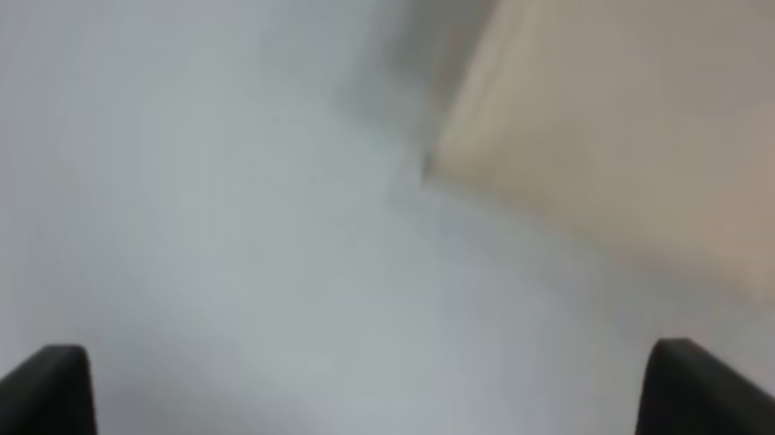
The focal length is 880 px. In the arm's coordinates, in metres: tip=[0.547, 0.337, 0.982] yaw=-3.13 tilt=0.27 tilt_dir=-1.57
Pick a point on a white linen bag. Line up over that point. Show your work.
White linen bag: pixel (640, 85)
Going straight down, the gripper lands at: (348, 188)
Offset right in the picture ≈ 0.112 m
Offset up in the picture ≈ 0.042 m
Picture right, in the arm's axes = (cos(yaw), sin(yaw)) = (cos(-3.13), sin(-3.13)) = (-1.000, -0.012)
Picture up, in the arm's axes = (-sin(yaw), cos(yaw)) = (0.012, -1.000)
Move = offset right · picture right + offset up · picture up = 0.112 · (-1.000, -0.012) + 0.042 · (0.012, -1.000) = (-0.111, -0.043) m
Target = tip + move = (0.547, 0.337) + (-0.111, -0.043) = (0.436, 0.294) m
Length of the move = √((-0.111)² + (-0.043)²) = 0.119 m
Lined up before the move (within 0.02 m)? 0.119 ≥ 0.02, so no
